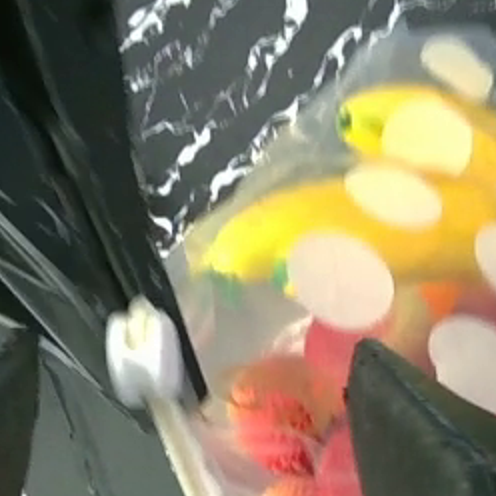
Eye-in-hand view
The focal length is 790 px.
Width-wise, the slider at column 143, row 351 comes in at 1.4 centimetres.
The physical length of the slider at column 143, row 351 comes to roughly 2.0 centimetres.
